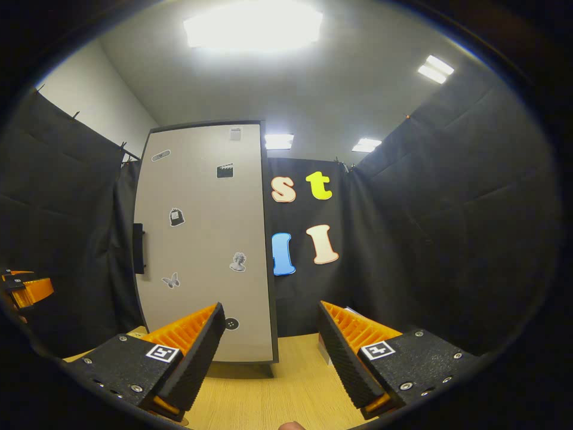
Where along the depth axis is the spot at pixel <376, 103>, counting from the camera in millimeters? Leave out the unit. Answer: 1998
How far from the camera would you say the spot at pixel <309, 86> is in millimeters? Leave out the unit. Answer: 1822
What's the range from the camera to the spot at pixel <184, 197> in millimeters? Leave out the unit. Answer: 476
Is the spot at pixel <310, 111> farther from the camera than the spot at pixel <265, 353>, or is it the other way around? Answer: spot at pixel <310, 111>
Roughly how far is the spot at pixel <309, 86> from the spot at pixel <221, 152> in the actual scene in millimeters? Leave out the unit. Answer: 2092
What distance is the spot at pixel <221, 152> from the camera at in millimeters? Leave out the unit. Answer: 529
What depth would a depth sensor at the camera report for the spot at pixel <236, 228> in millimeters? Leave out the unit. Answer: 491
